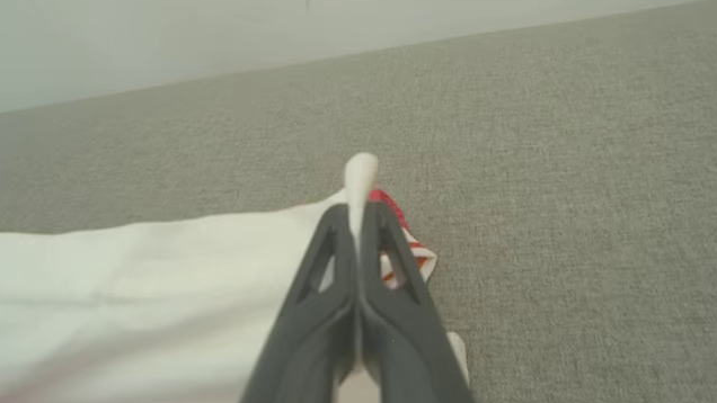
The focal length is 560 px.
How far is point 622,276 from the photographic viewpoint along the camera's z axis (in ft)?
0.590

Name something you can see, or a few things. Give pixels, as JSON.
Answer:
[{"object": "garment", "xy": [106, 297]}]

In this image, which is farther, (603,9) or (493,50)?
(603,9)

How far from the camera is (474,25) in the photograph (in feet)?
1.709

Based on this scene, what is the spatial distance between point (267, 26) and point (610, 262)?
1.491 feet

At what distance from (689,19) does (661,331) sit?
0.819 feet

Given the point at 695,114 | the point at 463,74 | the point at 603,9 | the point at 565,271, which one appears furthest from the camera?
the point at 603,9

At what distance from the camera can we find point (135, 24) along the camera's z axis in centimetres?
57.5

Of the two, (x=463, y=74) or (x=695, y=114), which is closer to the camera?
(x=695, y=114)

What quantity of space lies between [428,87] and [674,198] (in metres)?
0.155

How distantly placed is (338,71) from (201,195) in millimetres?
144

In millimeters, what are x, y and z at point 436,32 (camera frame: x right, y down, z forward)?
(76, -164, 529)

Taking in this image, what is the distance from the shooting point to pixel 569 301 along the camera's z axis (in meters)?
0.177

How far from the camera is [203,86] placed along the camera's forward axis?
407 mm

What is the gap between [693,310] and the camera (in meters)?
0.165

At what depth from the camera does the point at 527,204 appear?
0.711ft

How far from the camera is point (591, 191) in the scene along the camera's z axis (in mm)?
214

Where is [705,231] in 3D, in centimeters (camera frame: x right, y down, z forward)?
(12.1, 1.0, 18.6)
